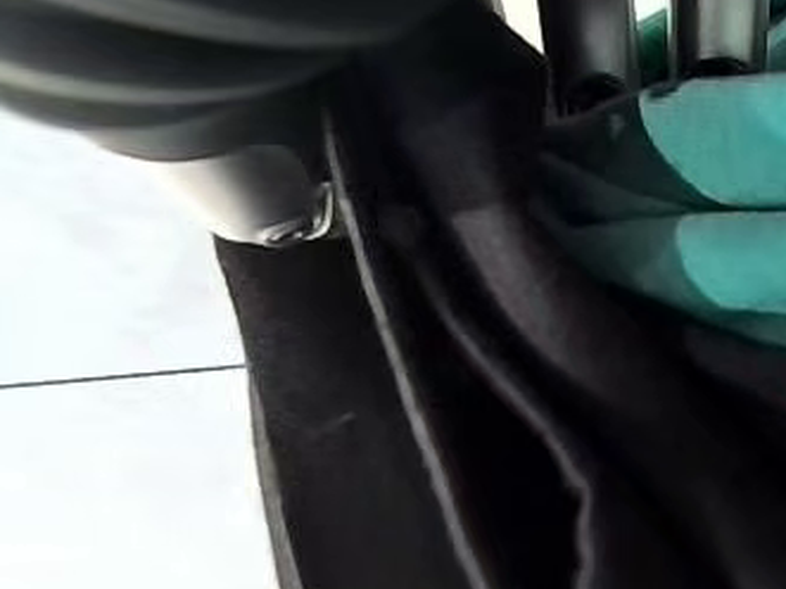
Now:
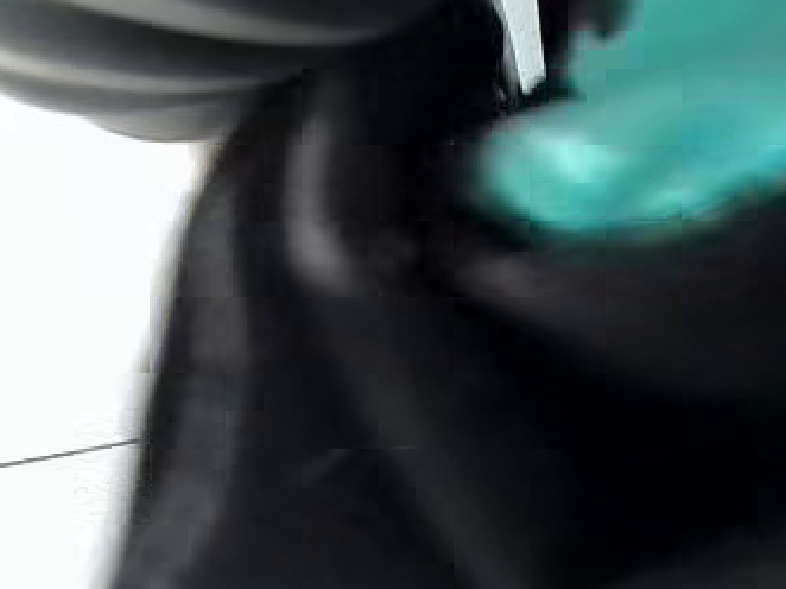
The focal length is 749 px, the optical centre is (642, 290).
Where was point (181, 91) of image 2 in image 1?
on the gripper
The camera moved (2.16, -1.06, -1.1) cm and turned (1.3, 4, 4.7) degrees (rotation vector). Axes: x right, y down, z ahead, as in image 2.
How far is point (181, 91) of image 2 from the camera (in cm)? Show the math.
Same point in image 1: it moves with the camera, so can't triangulate
Depth: about 9.5 cm
